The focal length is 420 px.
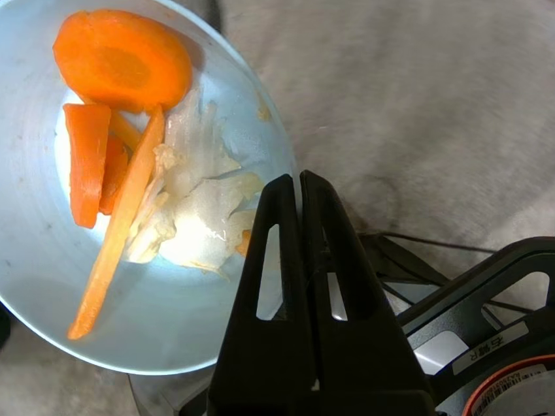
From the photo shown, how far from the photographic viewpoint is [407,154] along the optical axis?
694mm

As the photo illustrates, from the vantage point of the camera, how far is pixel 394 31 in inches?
24.92

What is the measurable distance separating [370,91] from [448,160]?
17.1 cm

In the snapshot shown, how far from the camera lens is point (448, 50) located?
63.2cm

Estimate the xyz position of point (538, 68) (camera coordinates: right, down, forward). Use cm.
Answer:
(38.5, -20.6, 62.6)

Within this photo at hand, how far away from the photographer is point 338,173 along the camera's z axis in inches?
28.30

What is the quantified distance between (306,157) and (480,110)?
11.06 inches

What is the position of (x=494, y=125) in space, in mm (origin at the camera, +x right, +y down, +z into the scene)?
(337, -128, 661)

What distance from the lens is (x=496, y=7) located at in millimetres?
606

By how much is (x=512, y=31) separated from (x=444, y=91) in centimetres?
12.0

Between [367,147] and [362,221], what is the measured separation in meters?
0.13

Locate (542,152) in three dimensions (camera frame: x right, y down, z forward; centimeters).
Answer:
(41.5, -8.7, 66.7)

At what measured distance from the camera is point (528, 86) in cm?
63.7

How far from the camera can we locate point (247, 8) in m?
0.65

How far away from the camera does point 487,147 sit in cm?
67.4

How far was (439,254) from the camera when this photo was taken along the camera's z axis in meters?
0.75

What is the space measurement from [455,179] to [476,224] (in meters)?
0.09

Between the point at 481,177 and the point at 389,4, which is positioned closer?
the point at 389,4

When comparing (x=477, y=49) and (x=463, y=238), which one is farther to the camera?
(x=463, y=238)

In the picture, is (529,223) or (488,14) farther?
(529,223)

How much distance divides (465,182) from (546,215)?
146 mm
